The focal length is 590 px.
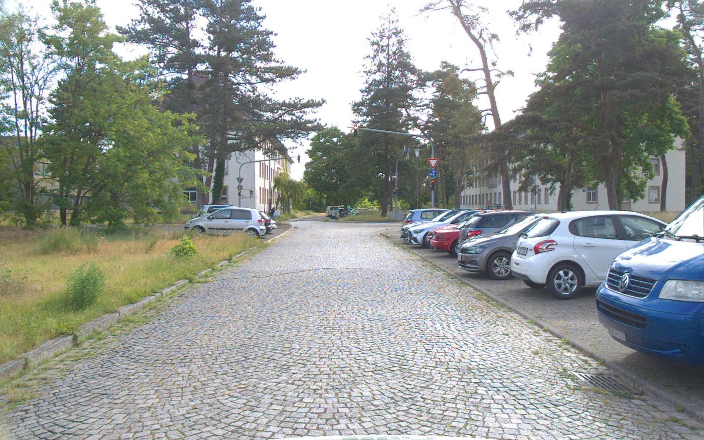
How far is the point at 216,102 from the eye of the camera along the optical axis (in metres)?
45.0

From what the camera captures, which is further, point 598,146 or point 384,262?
point 598,146

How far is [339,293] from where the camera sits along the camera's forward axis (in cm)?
1053

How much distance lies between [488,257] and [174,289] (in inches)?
266

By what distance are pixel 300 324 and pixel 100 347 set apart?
2.44 metres

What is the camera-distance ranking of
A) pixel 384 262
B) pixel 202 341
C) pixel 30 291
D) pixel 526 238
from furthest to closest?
pixel 384 262, pixel 526 238, pixel 30 291, pixel 202 341

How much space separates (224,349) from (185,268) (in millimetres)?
7434

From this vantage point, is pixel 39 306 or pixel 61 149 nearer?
pixel 39 306

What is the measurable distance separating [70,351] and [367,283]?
20.9 ft

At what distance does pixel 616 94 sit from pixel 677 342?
79.7 ft

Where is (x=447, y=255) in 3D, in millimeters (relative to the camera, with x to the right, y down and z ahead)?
(3040, 1244, 20057)

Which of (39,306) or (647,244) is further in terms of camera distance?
(39,306)

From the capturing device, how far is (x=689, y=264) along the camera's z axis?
529cm

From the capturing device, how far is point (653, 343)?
17.7 feet

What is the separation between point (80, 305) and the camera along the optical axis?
8330 mm

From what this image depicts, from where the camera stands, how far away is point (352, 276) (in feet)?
43.3

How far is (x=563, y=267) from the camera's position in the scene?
411 inches

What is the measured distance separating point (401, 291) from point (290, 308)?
2.71m

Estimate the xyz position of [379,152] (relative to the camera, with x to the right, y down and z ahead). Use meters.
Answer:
(2.79, -7.76, 75.03)

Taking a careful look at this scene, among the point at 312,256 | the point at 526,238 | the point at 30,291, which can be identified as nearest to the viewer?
the point at 30,291

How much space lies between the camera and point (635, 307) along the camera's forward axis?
18.3ft

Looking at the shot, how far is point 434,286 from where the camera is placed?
39.3 feet

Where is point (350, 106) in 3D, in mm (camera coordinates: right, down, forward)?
(-914, -13145, 73951)
